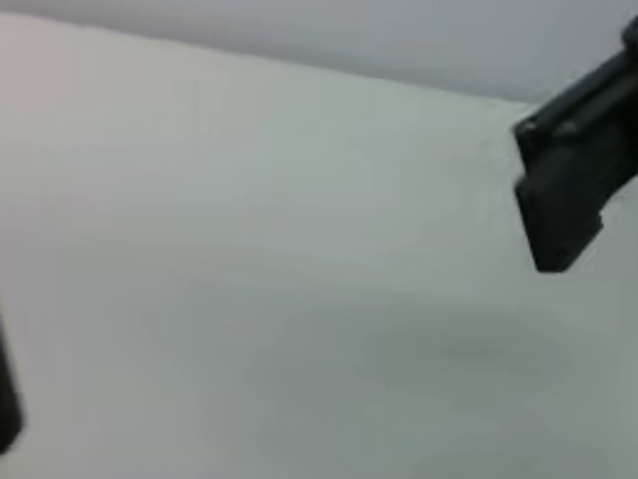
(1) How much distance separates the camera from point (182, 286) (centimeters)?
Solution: Close to 52.8 centimeters.
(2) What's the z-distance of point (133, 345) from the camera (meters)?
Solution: Roughly 0.483 meters from the viewpoint.
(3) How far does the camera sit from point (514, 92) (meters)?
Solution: About 0.797 meters from the camera.
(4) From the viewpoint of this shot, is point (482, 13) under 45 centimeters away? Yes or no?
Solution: no
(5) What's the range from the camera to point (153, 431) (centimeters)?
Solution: Roughly 43.5 centimeters from the viewpoint.
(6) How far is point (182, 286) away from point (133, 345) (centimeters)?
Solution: Close to 4.9 centimeters.
